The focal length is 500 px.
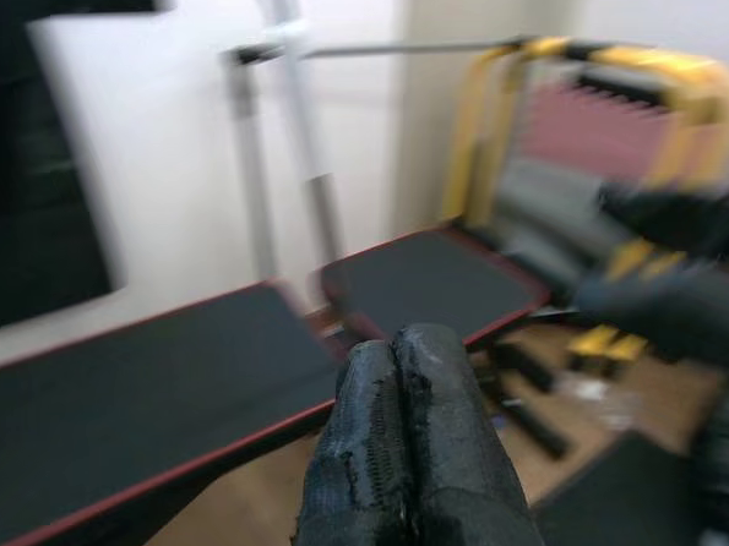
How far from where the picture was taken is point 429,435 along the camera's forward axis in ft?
0.23

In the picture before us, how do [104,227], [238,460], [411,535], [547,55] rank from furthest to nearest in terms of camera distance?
[547,55], [104,227], [238,460], [411,535]

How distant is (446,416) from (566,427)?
3.656 ft

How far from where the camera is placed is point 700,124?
98.9cm

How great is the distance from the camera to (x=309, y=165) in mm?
486

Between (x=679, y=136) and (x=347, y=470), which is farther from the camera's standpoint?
(x=679, y=136)

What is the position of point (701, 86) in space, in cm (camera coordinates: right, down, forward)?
(64.9, -36.0, 94.2)

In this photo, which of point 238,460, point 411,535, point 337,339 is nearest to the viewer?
point 411,535

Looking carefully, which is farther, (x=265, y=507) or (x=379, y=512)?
(x=265, y=507)

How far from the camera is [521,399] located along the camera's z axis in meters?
1.10

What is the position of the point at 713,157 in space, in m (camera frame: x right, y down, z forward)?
(0.719, -0.238, 1.007)

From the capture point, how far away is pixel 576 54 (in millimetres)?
1051

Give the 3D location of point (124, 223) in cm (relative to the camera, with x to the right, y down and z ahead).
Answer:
(-42.2, -8.8, 87.2)

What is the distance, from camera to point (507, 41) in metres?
0.99

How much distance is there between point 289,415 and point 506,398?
2.246 ft

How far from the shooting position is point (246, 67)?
0.81m

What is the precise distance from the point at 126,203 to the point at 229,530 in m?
0.60

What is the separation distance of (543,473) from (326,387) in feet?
1.98

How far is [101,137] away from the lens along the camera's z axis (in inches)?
31.15

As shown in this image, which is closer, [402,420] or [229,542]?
[402,420]

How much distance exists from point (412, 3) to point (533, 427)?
0.94 metres

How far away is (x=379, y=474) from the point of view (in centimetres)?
6.6

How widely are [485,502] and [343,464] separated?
0.02m
